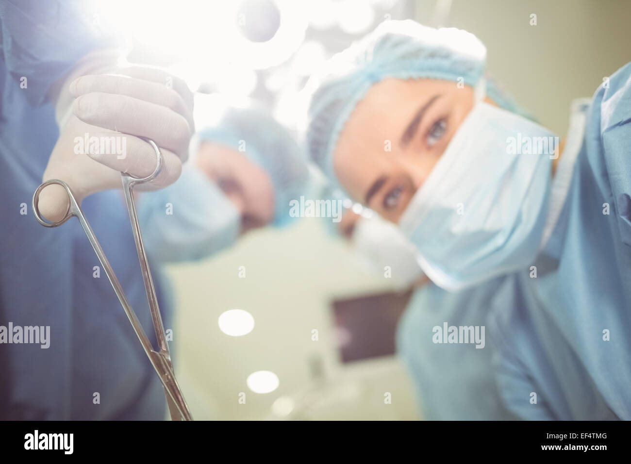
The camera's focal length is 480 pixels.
A ruler laid along the surgical mask at column 484, row 199 would read about 0.15m.
Measured from the camera, the surgical mask at column 484, row 199 is 0.38m away.
